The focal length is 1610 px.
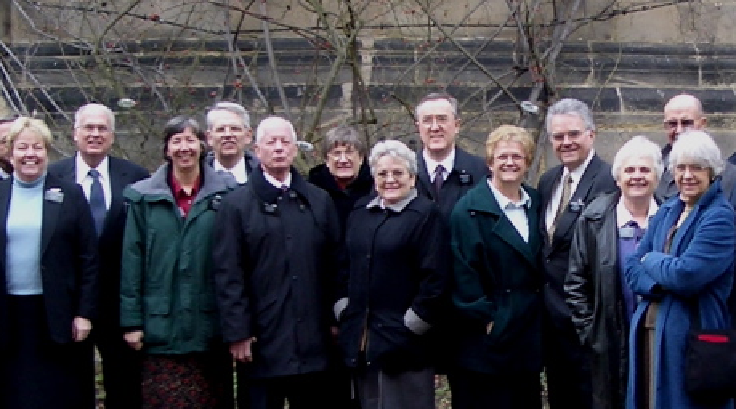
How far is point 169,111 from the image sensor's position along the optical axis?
36.7ft

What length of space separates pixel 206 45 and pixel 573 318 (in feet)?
17.8

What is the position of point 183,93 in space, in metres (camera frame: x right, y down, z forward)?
(-1.28, -0.77, 11.30)

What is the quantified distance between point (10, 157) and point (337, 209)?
1.71 metres

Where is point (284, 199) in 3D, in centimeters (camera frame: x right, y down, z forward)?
(-37, -2, 710)

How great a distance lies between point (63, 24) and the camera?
11.8 metres

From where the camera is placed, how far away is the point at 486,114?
11.2 meters

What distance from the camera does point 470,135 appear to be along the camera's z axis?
1120 cm

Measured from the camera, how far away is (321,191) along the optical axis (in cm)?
724

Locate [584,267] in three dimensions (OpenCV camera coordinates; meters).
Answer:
(0.89, 0.26, 6.62)

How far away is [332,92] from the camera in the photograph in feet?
36.7

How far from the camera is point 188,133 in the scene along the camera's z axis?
7.25m

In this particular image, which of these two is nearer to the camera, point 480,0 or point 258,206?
point 258,206

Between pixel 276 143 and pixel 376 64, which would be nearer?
pixel 276 143

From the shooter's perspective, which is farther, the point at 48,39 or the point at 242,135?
the point at 48,39

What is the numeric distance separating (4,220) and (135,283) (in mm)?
651

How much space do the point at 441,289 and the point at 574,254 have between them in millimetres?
596

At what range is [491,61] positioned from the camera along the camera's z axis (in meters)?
11.3

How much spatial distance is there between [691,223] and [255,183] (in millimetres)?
2001

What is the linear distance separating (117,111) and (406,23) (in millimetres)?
2131

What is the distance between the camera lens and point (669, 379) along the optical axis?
6.03m
